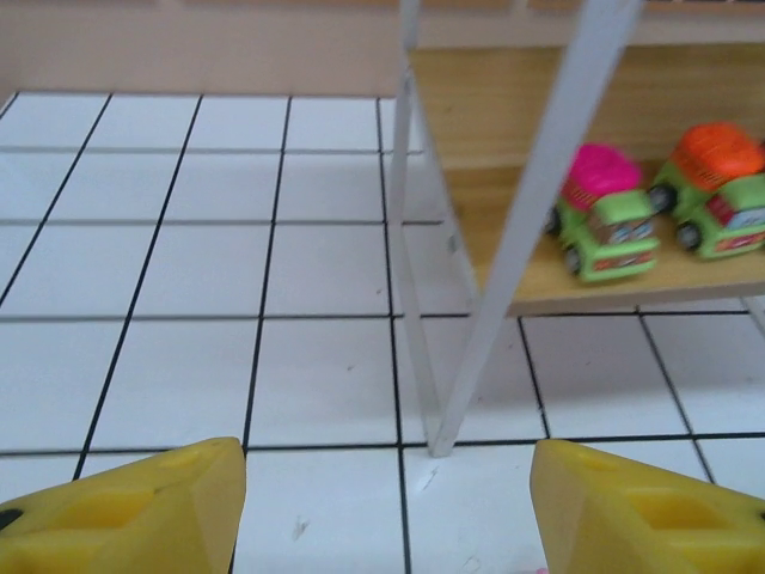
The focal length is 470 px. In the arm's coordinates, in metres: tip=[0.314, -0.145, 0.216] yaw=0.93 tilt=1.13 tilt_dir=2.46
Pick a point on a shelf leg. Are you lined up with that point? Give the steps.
Shelf leg: pixel (606, 20)
Spot straight below the gripper: below the image
Gap right in the image ≈ 0.039 m
Gap up in the image ≈ 0.068 m
Image right, in the arm's axes = (cos(yaw), sin(yaw)) = (cos(0.93), sin(0.93)) = (0.598, 0.802)
Image up, in the arm's axes = (-sin(yaw), cos(yaw)) = (-0.802, 0.598)
Move = gap right * image right + gap up * image up = 0.039 * (0.598, 0.802) + 0.068 * (-0.802, 0.598) = (-0.031, 0.072) m
New position = tip + move = (0.314, -0.145) + (-0.031, 0.072) = (0.283, -0.073) m
Distance to move = sqrt((-0.031)^2 + 0.072^2) = 0.078 m
Lined up (within 0.02 m)? 0.078 >= 0.02, so no
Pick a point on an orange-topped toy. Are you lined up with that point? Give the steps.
Orange-topped toy: pixel (710, 184)
Spot straight below the gripper: below the image
Gap right in the image ≈ 0.132 m
Gap up in the image ≈ 0.118 m
Image right, in the arm's axes = (cos(yaw), sin(yaw)) = (cos(0.93), sin(0.93)) = (0.598, 0.802)
Image up, in the arm's axes = (-sin(yaw), cos(yaw)) = (-0.802, 0.598)
Move = gap right * image right + gap up * image up = 0.132 * (0.598, 0.802) + 0.118 * (-0.802, 0.598) = (-0.016, 0.176) m
New position = tip + move = (0.314, -0.145) + (-0.016, 0.176) = (0.298, 0.031) m
Distance to move = sqrt((-0.016)^2 + 0.176^2) = 0.177 m
Lined up (within 0.02 m)? 0.177 >= 0.02, so no
